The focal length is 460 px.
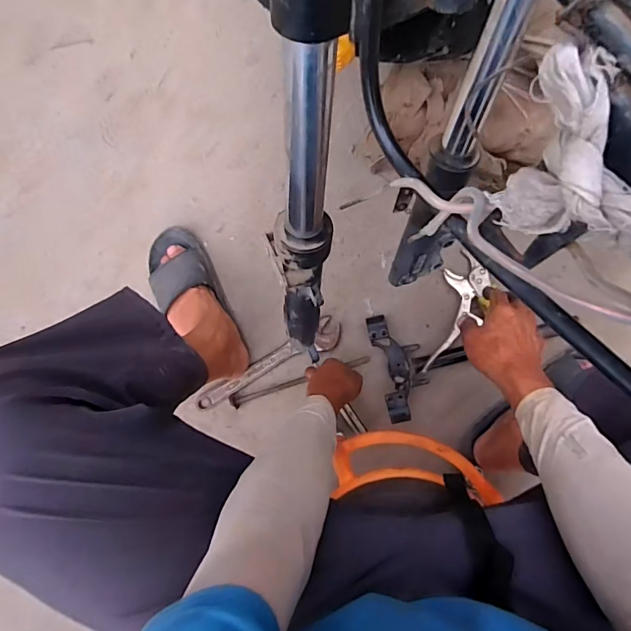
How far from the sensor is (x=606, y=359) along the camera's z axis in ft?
0.470

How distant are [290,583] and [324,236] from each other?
0.864 feet

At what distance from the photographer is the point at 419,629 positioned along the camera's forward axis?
1.008 ft

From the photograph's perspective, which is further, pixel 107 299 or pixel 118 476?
pixel 107 299

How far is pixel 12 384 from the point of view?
0.347m

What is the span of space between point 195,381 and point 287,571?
0.309 metres

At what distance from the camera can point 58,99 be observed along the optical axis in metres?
0.848

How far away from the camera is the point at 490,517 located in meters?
0.455

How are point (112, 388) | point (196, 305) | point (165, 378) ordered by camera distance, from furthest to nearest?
point (196, 305)
point (165, 378)
point (112, 388)

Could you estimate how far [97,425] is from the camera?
36.2cm

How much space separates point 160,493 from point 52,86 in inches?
32.26

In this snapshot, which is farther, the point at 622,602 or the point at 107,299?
the point at 107,299

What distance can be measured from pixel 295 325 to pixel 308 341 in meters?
0.041

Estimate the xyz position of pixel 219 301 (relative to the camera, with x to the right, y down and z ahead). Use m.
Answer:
(-0.163, -0.023, 0.789)

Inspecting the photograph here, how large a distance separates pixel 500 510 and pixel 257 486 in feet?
0.790

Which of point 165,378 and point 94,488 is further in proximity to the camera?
point 165,378

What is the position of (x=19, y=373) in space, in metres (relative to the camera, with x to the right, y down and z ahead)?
(-0.234, 0.046, 0.365)

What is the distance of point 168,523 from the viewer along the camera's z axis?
37.0 centimetres

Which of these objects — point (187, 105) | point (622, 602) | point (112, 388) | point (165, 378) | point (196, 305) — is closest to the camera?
point (622, 602)

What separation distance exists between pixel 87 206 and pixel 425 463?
2.472ft

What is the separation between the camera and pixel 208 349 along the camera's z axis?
68.9 cm

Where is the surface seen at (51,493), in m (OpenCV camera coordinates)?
(-0.182, 0.123, 0.318)

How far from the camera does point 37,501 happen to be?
0.312 m
